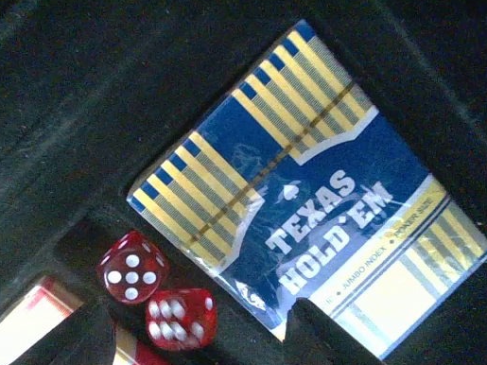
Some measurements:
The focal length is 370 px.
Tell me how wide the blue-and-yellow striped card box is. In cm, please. 6.3cm
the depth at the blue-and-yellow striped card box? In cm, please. 10.0cm
